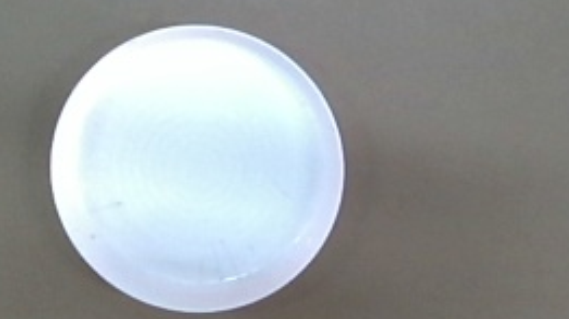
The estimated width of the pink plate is 18.7 cm.
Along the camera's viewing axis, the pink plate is 54.6 cm out.
